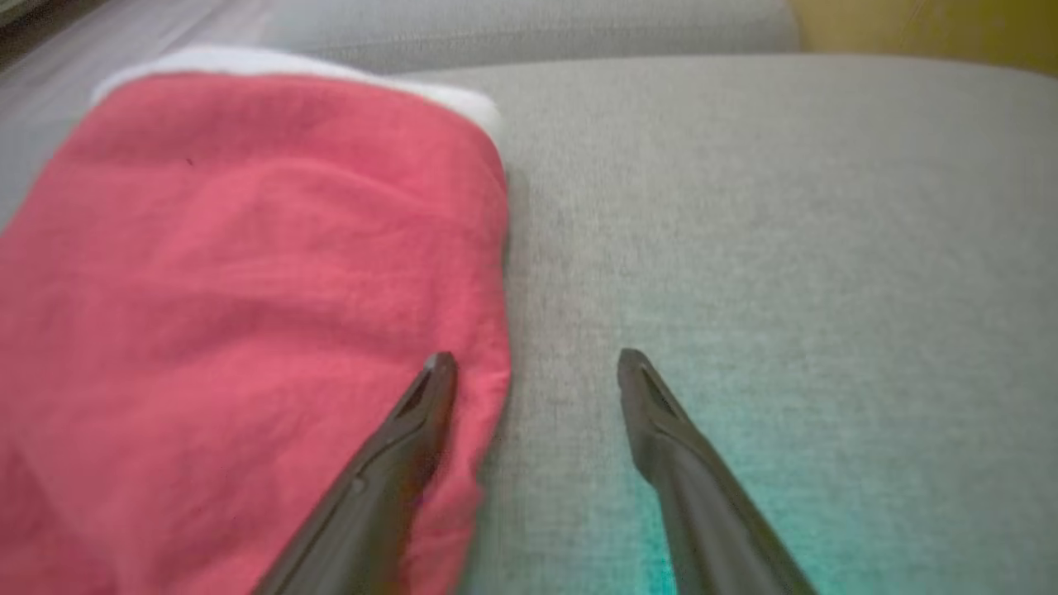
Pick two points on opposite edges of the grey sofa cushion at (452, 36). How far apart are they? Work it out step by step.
Physical size ≈ 52.9 cm
Edges: (265, 36), (798, 36)
Size in the image = 798 − 265 = 533 px
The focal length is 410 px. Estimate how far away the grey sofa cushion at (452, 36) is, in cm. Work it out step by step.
Depth = focal length × physical size / size in the image = 410 × 52.9 / 533 = 40.7 cm
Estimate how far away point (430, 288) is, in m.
0.104
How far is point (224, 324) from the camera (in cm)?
9.4
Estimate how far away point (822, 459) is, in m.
0.098
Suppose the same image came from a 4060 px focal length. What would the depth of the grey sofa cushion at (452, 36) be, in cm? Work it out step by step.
Depth = focal length × physical size / size in the image = 4060 × 52.9 / 533 = 403.0 cm
